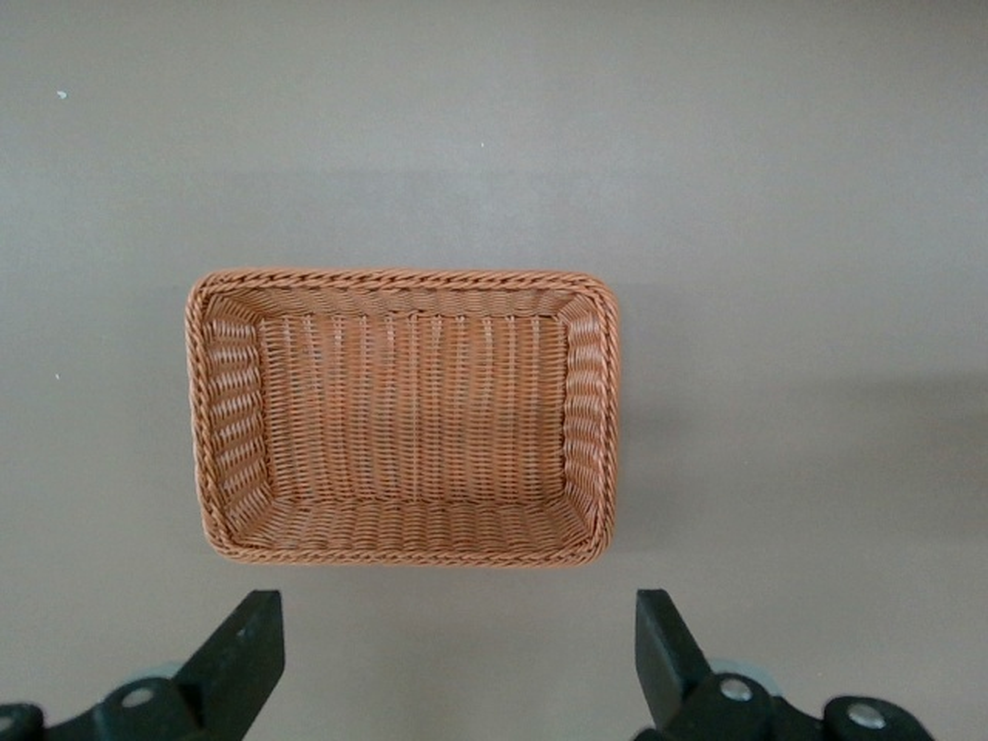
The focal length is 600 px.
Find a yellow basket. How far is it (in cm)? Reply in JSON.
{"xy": [389, 416], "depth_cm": 53.4}
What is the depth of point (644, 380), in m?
0.534
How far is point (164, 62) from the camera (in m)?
0.498
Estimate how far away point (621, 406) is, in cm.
53.7
